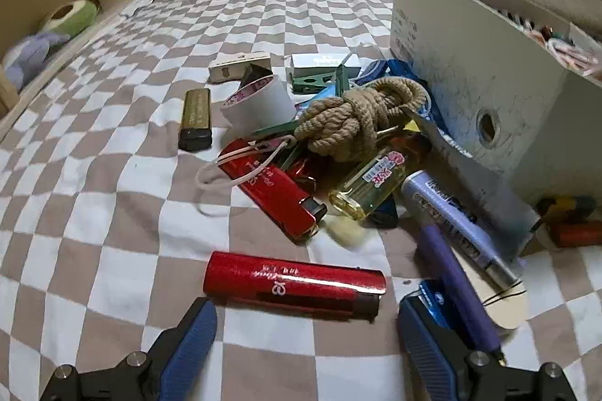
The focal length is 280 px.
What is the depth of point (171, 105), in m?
0.209
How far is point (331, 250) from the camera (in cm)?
13.9
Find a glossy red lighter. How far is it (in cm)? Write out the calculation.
Location: (334, 292)
Edge pixels: (204, 276), (379, 297)
Size in pixels = √((379 - 204)² + (297 - 276)²) = 176 px
Physical size ≈ 7.8 cm
Depth = focal length × physical size / size in pixels = 280 × 7.8 / 176 = 12.4 cm
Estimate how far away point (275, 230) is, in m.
0.144
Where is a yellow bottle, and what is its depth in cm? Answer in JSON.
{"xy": [367, 188], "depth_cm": 13.6}
